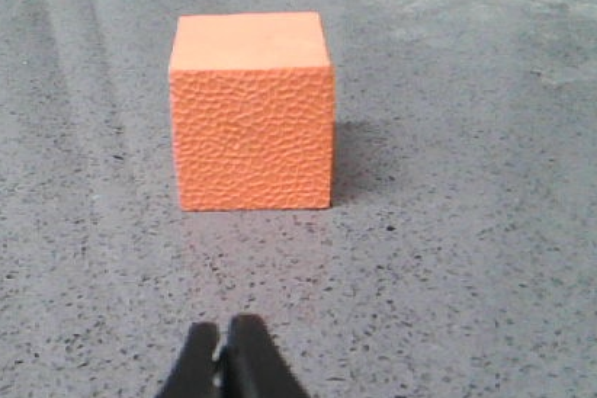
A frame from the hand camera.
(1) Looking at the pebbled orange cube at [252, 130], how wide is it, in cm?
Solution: 5.9 cm.
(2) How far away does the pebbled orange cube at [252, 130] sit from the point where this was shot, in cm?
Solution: 26.2 cm.
